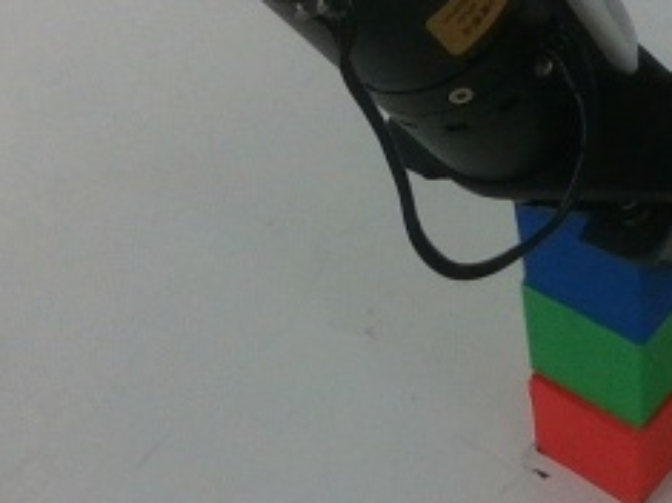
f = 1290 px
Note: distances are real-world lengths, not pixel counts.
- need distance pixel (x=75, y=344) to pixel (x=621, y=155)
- Roughly 12.6 inches.
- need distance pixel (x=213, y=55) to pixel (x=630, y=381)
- Roughly 13.2 inches.
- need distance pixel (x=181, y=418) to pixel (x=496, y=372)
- Roughly 5.1 inches.
